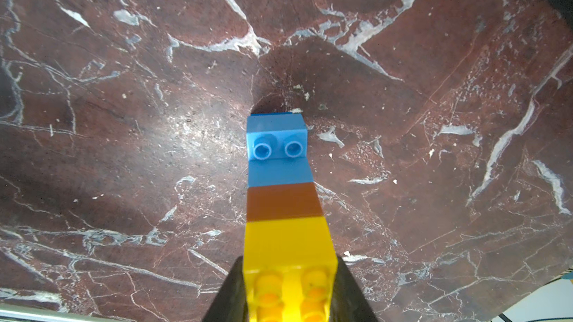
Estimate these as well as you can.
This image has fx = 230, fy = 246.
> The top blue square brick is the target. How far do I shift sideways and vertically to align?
Left: 0.7 cm, up: 3.6 cm.
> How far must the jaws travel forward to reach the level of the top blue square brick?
4.5 cm.
